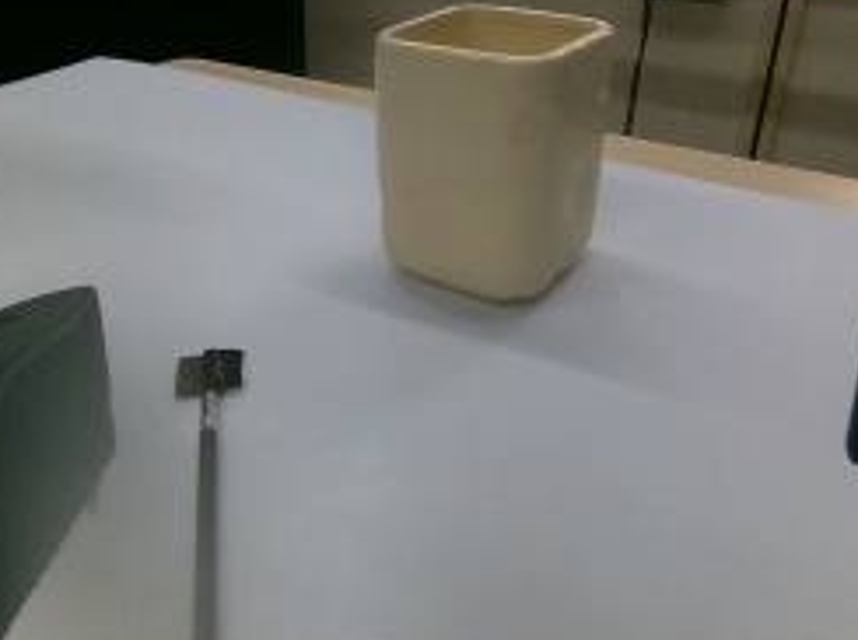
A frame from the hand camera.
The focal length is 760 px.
Question: Estimate the cup seen at 488,71's real width, not how big it looks in the image. Report lengths in inches.
Answer: about 3.7 in

Question: How far into the scene is the cup seen at 488,71, counting from the camera, in inches?
Answer: about 11.1 in

Question: how long is the cup seen at 488,71 actually, not in the image
Report lengths in inches.
Answer: about 5.4 in

